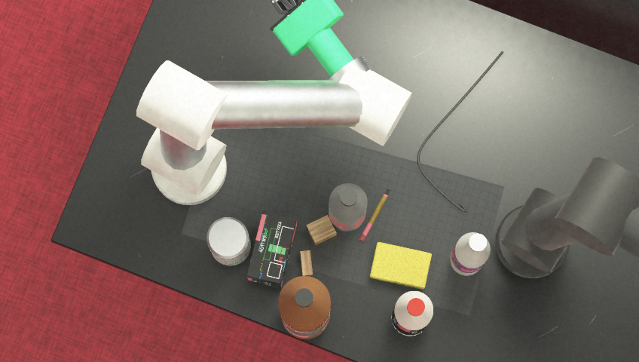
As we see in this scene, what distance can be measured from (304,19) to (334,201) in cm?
32.3

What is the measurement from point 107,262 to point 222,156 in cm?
29.8

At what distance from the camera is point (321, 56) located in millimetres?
2932

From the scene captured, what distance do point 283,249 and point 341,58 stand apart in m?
0.375

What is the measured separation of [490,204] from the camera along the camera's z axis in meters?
3.166

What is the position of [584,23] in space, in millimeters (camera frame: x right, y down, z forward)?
(518, -308, 3393)

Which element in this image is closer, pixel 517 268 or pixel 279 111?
pixel 279 111

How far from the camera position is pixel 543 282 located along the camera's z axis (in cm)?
314.2

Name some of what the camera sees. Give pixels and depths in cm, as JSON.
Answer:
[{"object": "block", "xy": [306, 263], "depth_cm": 312.4}, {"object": "can", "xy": [228, 241], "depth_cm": 304.3}]

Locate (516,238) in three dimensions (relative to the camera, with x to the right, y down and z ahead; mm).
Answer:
(336, 98, 2953)

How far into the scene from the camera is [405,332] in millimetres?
3070

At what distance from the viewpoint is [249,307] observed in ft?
10.285

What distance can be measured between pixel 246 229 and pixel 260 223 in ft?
0.141

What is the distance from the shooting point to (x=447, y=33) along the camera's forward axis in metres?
3.220

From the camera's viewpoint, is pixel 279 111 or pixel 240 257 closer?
pixel 279 111

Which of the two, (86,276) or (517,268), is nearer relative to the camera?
(517,268)

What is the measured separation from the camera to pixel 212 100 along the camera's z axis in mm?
2742

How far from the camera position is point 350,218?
118.90 inches
